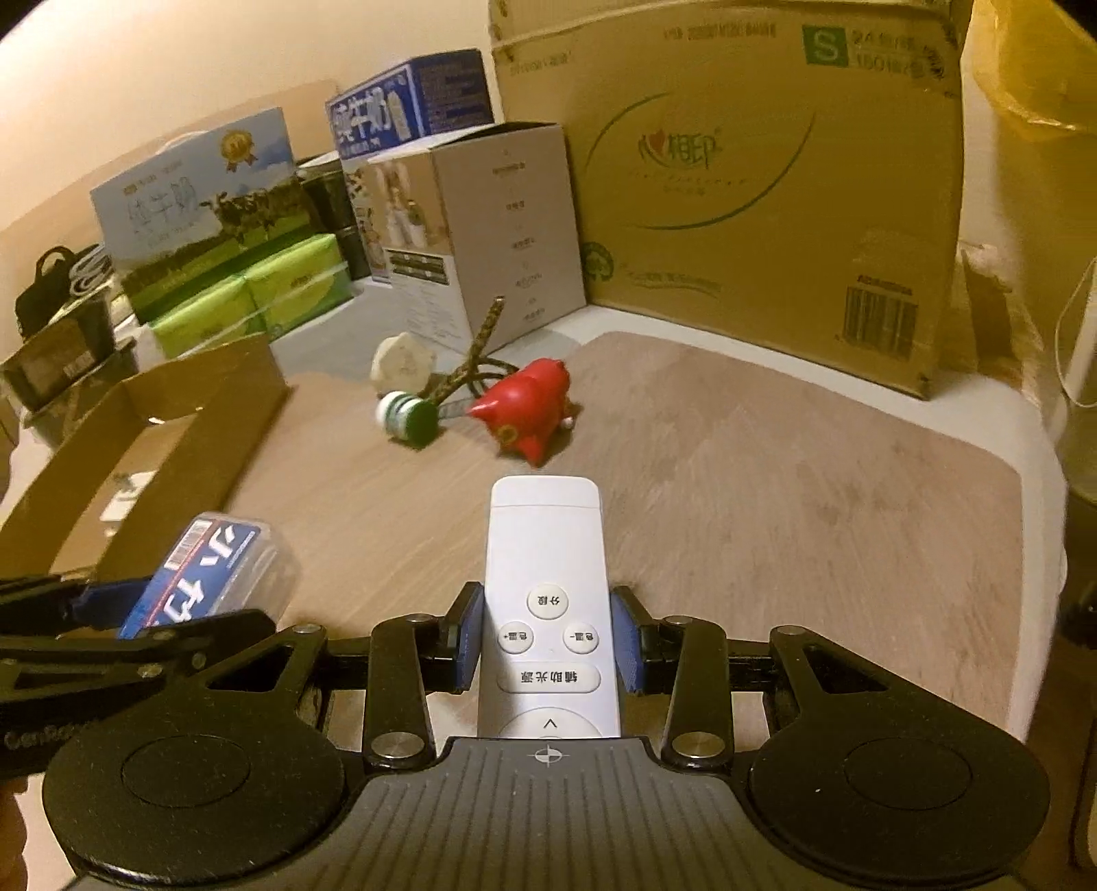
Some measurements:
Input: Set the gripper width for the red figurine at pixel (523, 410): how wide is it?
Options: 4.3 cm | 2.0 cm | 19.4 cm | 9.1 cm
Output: 4.3 cm
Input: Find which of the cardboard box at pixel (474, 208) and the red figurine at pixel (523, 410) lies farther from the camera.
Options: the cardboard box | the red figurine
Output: the cardboard box
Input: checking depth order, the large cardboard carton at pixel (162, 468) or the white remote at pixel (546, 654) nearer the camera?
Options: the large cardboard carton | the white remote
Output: the white remote
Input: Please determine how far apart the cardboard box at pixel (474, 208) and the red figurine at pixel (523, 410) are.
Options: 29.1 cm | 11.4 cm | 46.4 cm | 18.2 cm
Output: 18.2 cm
